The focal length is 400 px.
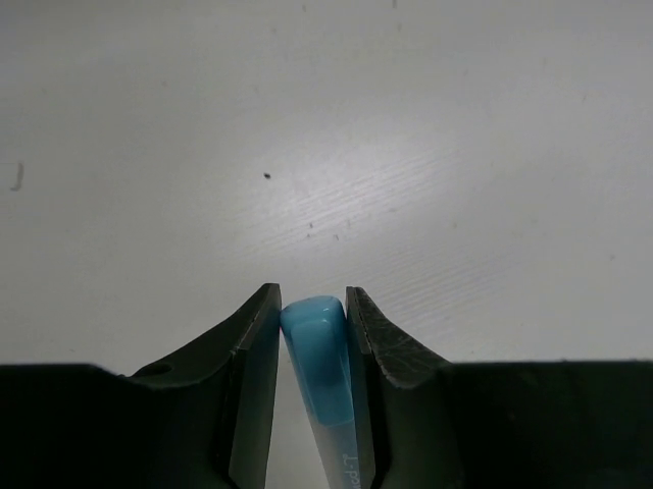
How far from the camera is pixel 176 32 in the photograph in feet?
0.90

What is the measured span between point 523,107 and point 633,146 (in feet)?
0.31

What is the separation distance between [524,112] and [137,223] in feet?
0.95

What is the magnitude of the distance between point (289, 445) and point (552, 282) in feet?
0.71

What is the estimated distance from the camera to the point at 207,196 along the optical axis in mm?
264

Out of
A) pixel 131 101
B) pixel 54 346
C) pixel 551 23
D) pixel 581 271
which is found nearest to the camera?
pixel 54 346

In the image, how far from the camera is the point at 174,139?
266 millimetres

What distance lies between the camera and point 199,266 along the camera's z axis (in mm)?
259

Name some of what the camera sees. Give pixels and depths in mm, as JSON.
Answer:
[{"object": "light blue stick", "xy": [318, 357], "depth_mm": 136}]

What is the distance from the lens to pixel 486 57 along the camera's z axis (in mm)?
302

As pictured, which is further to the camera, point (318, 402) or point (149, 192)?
point (149, 192)

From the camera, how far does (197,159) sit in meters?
0.27

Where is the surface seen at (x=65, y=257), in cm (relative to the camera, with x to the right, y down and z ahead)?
(-16.6, 0.4, 24.9)

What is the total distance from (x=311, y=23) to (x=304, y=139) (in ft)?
0.29

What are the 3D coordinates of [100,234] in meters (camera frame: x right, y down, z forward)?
(-0.146, -0.010, 0.253)

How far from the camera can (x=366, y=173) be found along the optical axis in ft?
0.92

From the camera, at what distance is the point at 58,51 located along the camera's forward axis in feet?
0.86

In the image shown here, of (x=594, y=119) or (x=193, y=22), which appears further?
(x=594, y=119)
